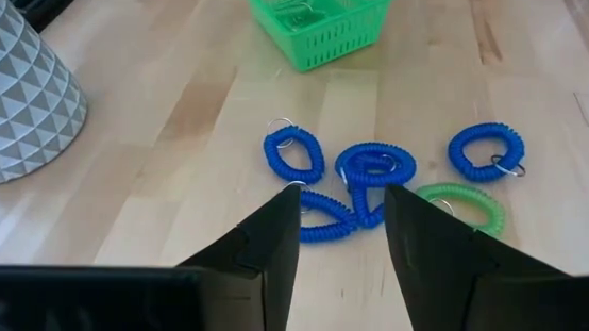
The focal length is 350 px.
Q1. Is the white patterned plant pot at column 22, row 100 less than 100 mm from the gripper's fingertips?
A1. no

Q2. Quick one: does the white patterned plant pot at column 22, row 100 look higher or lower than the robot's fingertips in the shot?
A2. higher

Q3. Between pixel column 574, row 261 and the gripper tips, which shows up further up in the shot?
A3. the gripper tips

